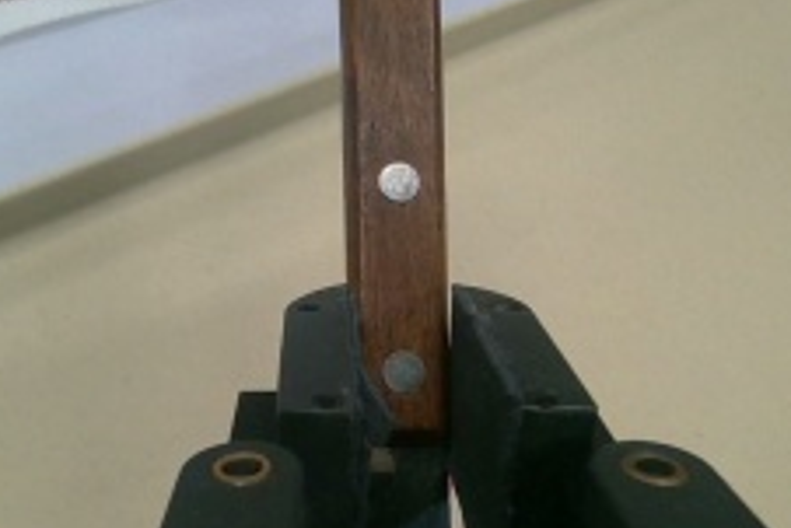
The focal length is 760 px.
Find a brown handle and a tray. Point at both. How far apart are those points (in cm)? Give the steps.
Brown handle: pixel (400, 246), depth ≈ 10.1 cm
Tray: pixel (761, 197), depth ≈ 24.5 cm
Gap in the image plane ≈ 13.5 cm
Depth gap = 24.5 − 10.1 = 14.4 cm
Straight-line distance = √(gap in the image plane² + depth gap²) = √(13.5² + 14.4²) = 19.7 cm
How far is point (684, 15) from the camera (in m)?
0.28
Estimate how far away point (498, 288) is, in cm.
20.4
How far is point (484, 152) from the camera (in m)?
0.22
